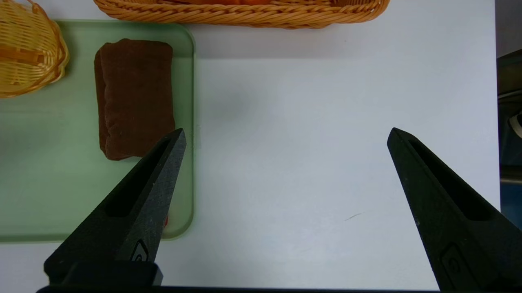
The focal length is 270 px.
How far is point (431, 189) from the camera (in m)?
0.08
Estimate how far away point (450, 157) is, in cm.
35.1
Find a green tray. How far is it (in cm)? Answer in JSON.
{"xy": [58, 174], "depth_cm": 32.2}
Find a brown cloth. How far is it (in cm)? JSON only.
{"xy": [133, 62], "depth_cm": 27.5}
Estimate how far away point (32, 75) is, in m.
0.31
